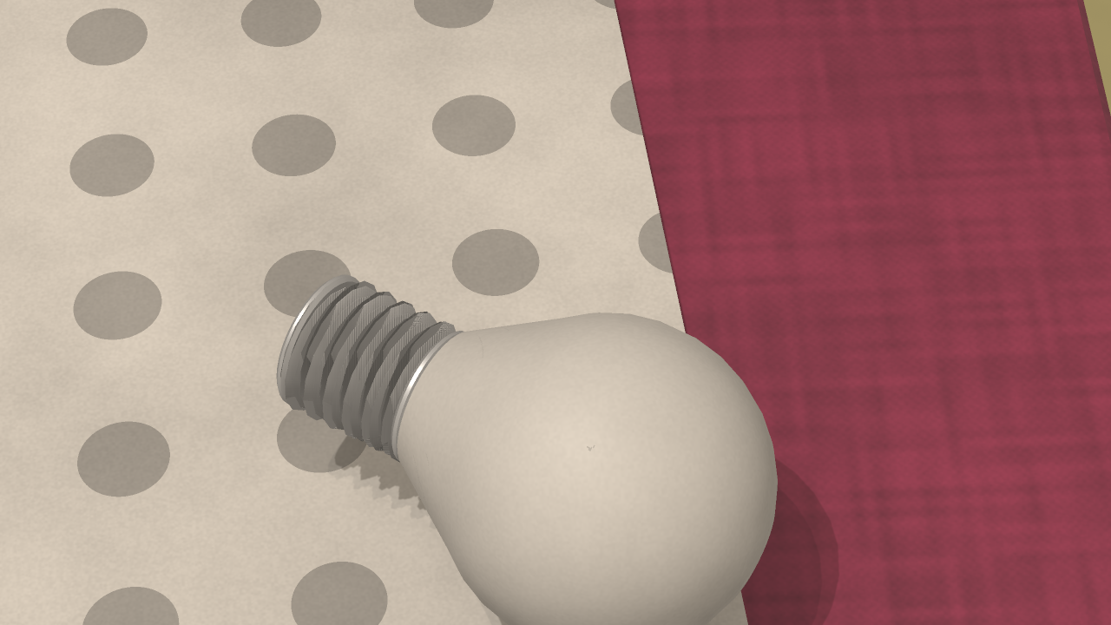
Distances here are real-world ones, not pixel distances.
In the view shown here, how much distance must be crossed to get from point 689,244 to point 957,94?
0.226ft

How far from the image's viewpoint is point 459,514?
41.9 cm

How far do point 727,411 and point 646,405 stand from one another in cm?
1.5

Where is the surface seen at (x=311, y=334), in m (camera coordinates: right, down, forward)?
(-0.042, 0.004, 0.443)

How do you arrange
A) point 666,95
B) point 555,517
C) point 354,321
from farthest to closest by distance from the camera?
1. point 666,95
2. point 354,321
3. point 555,517

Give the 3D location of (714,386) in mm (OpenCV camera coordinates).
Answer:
(26, 12, 418)

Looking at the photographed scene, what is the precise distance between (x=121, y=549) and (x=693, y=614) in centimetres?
10.8

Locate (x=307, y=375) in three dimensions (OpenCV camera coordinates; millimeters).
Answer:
(-42, 11, 442)

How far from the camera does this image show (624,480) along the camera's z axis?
0.406 m

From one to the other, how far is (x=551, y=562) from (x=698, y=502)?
0.082 feet

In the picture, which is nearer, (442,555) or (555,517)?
(555,517)

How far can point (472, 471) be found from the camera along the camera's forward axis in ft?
1.363

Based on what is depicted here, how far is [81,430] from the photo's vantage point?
0.478 metres

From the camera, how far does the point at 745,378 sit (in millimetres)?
486

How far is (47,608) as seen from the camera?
454 mm

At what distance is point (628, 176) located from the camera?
1.690 ft

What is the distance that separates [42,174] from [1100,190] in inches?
8.28

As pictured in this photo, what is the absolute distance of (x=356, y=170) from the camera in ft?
1.697

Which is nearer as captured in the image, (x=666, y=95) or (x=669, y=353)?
(x=669, y=353)

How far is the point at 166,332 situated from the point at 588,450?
4.64 inches

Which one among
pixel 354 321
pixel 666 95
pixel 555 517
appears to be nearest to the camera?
pixel 555 517

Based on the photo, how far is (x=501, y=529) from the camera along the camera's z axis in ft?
1.351

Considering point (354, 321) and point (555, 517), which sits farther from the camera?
point (354, 321)
